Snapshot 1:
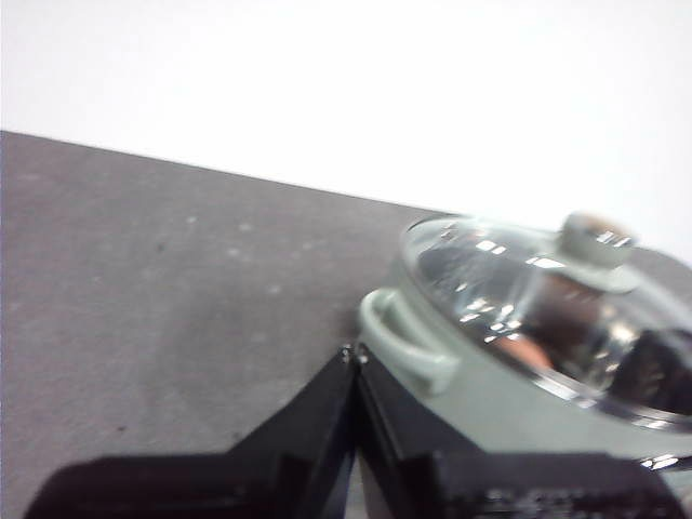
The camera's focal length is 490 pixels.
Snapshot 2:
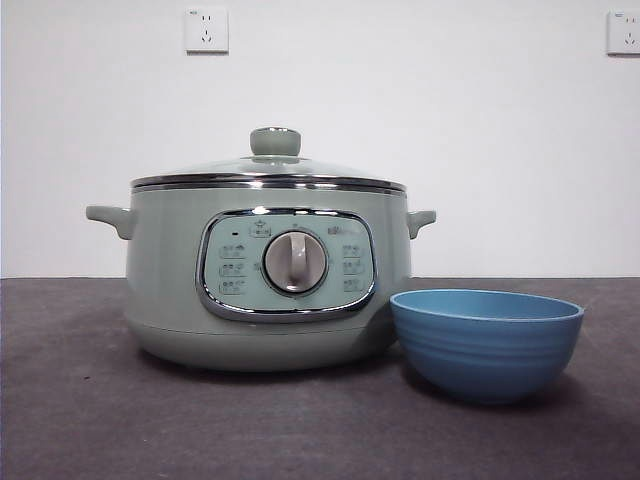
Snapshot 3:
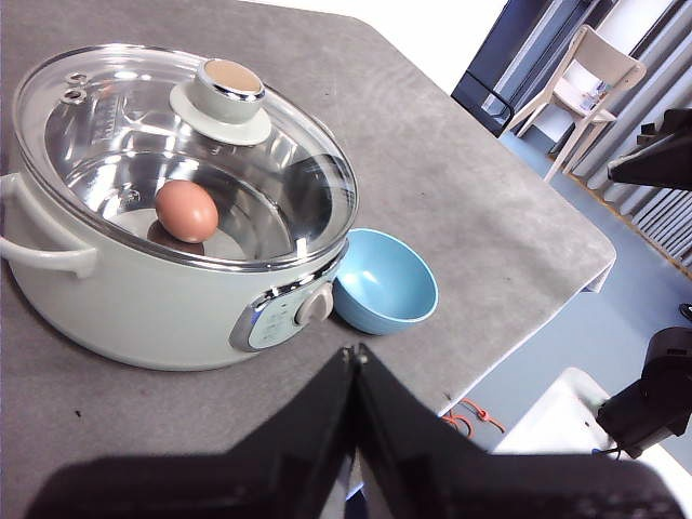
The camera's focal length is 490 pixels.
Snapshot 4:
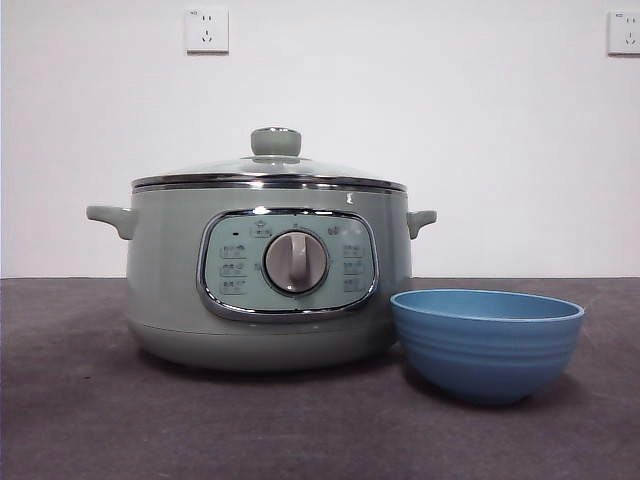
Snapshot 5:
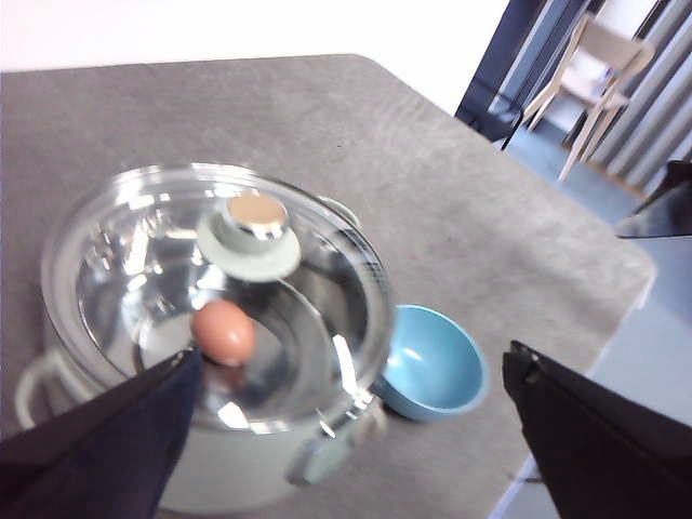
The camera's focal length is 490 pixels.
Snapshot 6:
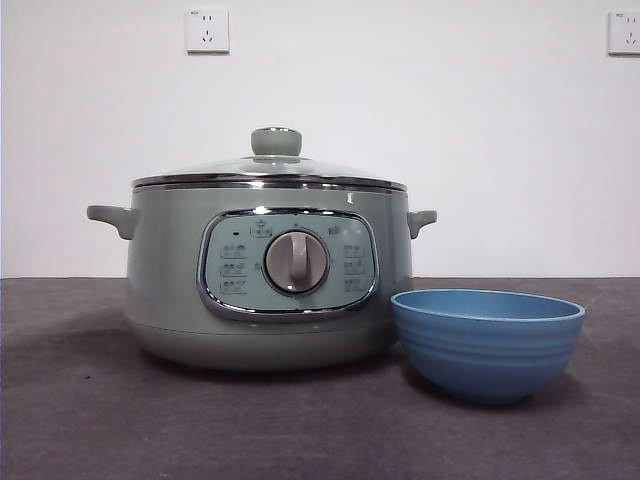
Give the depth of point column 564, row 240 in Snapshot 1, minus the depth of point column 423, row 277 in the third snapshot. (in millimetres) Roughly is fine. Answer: -185 mm
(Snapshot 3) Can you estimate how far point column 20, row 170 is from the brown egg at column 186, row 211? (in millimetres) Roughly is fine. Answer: about 115 mm
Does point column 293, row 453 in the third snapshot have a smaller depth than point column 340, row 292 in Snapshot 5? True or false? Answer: true
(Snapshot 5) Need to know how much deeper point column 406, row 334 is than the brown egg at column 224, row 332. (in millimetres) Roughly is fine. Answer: about 132 mm
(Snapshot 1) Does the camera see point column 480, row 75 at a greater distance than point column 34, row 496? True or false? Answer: true
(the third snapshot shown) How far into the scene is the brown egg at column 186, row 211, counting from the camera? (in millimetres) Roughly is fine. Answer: about 382 mm
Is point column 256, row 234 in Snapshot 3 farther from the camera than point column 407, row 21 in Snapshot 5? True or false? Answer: false
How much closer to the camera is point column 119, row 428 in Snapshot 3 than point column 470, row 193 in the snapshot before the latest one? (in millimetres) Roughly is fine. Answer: 495 mm
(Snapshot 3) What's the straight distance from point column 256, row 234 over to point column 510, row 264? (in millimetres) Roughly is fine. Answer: about 403 mm
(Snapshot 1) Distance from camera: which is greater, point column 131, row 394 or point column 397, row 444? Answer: point column 131, row 394
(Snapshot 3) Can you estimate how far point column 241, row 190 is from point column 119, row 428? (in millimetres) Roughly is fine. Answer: about 218 mm
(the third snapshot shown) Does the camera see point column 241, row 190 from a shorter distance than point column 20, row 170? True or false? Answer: false
